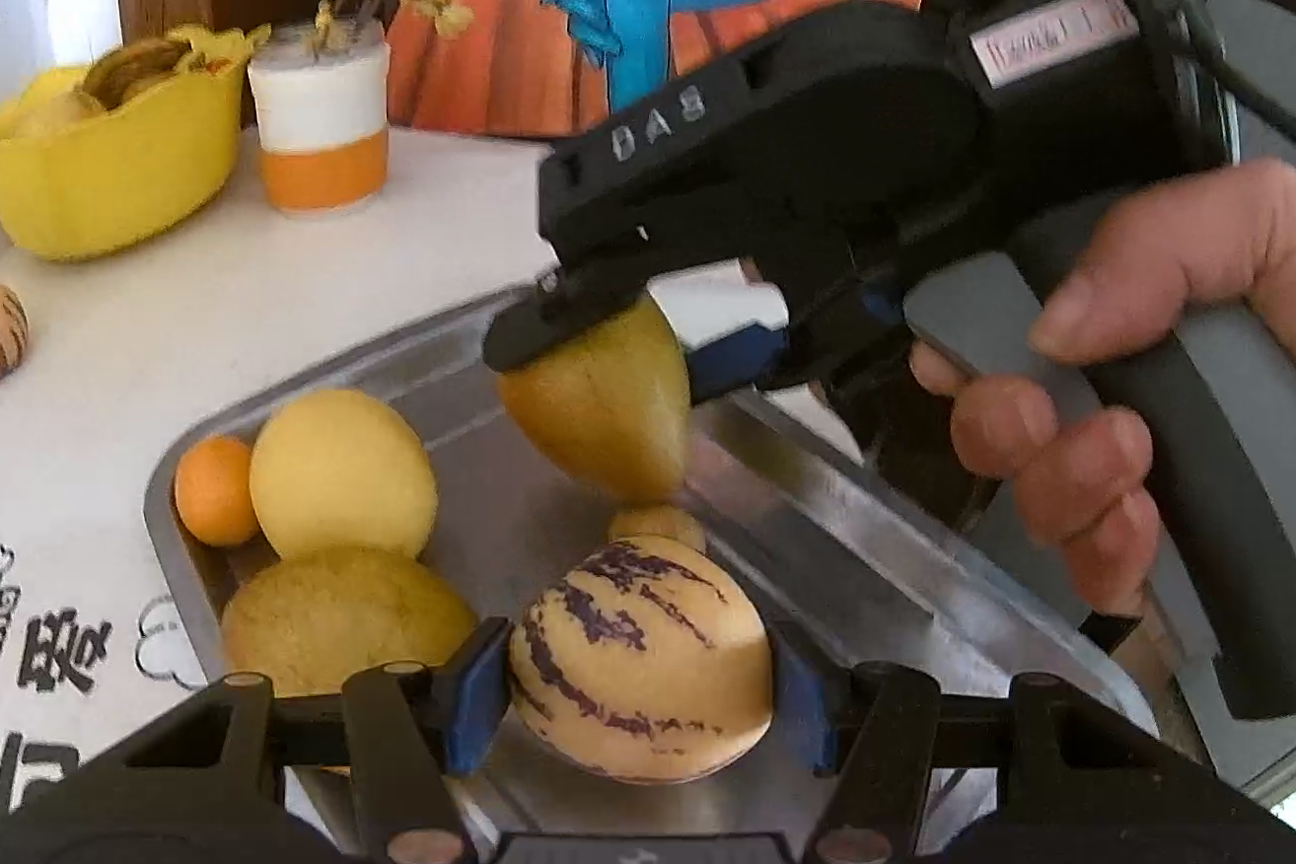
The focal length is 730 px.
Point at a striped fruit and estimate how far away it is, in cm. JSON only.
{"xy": [642, 663], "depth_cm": 12.2}
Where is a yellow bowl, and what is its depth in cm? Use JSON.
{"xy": [94, 186], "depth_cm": 28.5}
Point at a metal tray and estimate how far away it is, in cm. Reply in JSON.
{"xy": [812, 534], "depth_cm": 23.4}
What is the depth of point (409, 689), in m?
0.10
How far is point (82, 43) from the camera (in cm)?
36.1
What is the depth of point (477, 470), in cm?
24.5
